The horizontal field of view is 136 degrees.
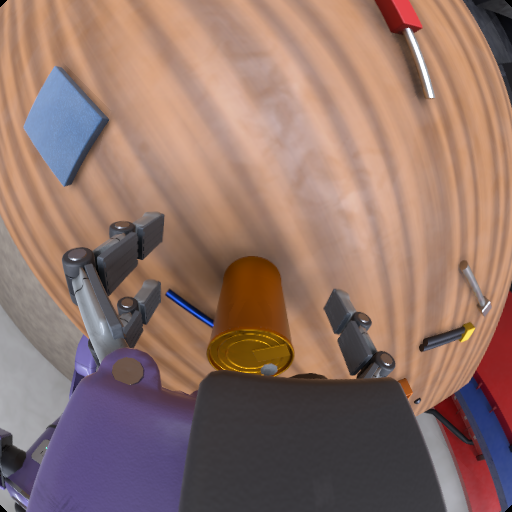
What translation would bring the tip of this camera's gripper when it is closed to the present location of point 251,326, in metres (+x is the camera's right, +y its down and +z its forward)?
(0.003, 0.024, -0.027)

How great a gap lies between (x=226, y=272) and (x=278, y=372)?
0.356 ft

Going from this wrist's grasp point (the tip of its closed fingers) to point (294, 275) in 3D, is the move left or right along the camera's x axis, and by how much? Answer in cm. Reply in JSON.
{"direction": "right", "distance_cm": 4.6}

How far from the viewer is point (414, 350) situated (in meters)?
0.302

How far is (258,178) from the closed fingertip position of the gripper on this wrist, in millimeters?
91

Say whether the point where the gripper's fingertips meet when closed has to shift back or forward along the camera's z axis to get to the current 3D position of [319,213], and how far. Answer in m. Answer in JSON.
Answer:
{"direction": "forward", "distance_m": 0.041}

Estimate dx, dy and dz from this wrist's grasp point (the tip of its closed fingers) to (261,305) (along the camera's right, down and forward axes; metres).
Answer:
(0.010, 0.016, -0.006)

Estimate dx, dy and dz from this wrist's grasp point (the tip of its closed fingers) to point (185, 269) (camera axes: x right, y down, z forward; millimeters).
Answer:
(-69, -4, 67)

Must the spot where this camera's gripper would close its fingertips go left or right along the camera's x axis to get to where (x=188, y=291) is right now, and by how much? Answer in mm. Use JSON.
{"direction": "left", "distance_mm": 70}

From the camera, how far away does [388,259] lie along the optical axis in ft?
0.707

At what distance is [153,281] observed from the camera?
148 mm

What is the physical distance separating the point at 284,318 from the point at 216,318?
5.0 centimetres

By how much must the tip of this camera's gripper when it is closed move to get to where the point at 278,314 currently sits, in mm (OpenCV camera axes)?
(22, 23, -5)

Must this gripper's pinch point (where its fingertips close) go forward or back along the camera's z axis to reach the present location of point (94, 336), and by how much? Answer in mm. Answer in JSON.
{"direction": "back", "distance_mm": 107}

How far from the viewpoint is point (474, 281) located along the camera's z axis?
0.709 ft

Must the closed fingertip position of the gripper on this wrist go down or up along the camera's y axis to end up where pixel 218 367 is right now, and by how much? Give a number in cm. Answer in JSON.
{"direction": "down", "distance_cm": 6.6}

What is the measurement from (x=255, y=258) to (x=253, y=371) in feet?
0.346

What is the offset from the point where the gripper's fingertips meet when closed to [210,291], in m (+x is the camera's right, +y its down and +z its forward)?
(-0.044, 0.021, 0.080)

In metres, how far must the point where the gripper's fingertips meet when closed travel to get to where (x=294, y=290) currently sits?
0.095

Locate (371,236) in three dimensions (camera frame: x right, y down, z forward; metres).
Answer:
(0.121, -0.020, 0.203)
